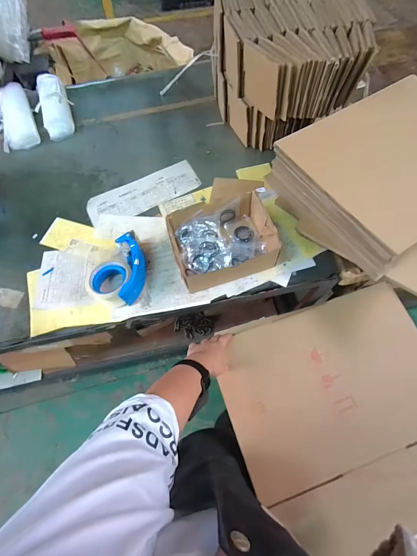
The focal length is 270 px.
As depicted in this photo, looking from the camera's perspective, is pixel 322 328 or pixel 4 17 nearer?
pixel 322 328

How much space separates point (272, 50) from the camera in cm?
51.9

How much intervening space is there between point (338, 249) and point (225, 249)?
23.8 cm

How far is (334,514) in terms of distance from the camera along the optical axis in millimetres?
502

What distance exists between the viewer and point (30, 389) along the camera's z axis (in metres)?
1.30

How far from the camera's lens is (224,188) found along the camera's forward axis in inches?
27.38

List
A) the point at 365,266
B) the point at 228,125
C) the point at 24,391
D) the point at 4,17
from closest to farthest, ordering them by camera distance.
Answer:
the point at 365,266, the point at 228,125, the point at 4,17, the point at 24,391

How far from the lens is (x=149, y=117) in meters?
0.78

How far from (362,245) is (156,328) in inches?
26.81

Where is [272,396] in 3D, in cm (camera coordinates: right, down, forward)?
(14.4, 26.7, 60.2)

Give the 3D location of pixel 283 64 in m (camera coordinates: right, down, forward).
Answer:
(0.140, -0.400, 0.500)

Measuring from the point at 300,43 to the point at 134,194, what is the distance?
0.47 meters

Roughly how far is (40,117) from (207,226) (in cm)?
59.7

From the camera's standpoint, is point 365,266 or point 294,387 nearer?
point 365,266

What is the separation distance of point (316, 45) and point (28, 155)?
0.77 m

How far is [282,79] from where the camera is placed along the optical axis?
1.717ft

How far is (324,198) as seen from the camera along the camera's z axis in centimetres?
53.3

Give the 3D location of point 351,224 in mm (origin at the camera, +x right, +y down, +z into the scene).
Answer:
(270, -100, 503)

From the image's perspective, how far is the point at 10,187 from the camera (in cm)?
71.9

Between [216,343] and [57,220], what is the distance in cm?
49.5

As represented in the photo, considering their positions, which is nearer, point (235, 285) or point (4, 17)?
point (235, 285)

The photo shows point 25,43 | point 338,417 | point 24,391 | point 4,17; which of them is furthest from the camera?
point 24,391

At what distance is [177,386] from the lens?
420 millimetres
